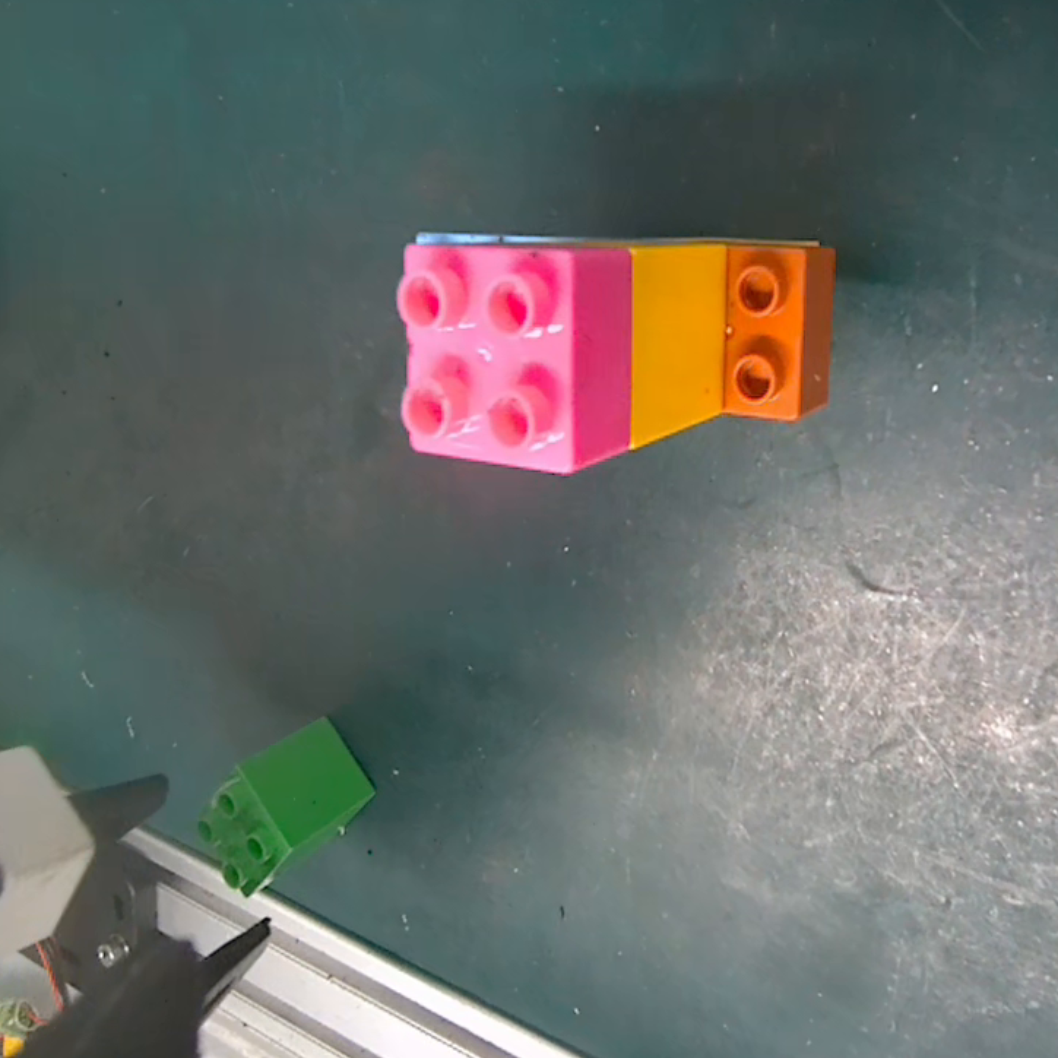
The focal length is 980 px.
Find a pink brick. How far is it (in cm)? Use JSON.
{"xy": [512, 316], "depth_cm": 15.4}
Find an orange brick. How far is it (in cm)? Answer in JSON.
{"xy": [775, 285], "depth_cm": 19.5}
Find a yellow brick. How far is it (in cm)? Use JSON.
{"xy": [678, 272], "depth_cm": 17.8}
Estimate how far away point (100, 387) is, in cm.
38.1
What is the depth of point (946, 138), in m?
0.230
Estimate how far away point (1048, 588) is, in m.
0.236
